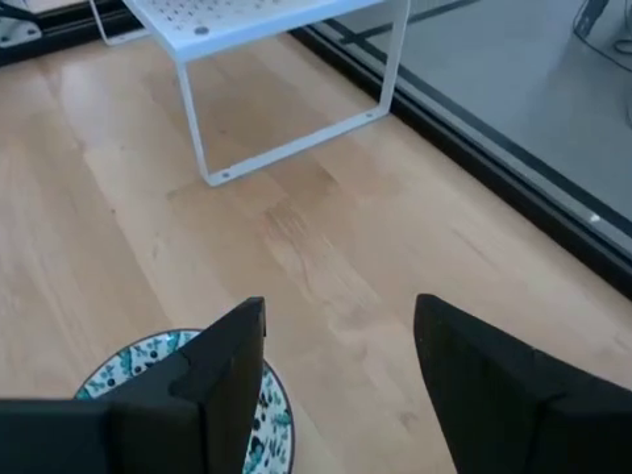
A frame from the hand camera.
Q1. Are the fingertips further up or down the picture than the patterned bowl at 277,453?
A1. up

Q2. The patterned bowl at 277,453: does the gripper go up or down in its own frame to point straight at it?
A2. down

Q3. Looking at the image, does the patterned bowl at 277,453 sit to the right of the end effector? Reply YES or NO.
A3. NO

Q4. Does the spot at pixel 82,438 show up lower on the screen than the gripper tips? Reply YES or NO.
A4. YES

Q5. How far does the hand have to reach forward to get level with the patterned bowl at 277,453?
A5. 7.1 centimeters

